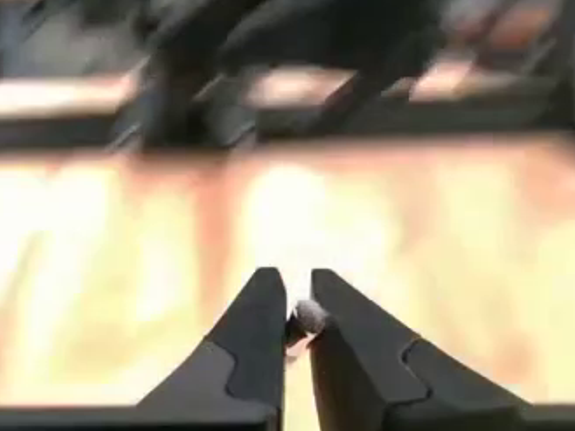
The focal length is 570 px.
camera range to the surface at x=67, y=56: 196.1 cm
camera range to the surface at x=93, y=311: 35.6 cm
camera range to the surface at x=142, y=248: 41.1 cm
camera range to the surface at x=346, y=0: 19.2 cm
